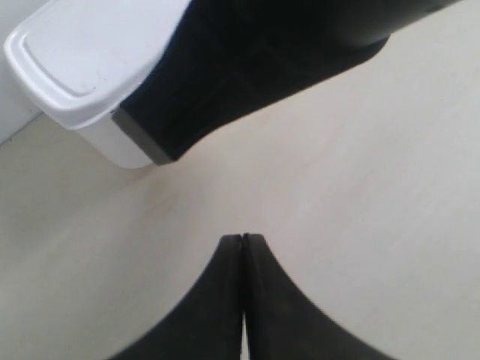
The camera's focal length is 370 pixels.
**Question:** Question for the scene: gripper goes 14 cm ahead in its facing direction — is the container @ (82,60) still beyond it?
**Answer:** no

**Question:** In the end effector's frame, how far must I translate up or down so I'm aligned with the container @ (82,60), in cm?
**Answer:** up by 5.3 cm

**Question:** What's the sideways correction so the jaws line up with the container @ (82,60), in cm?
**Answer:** left by 8.7 cm

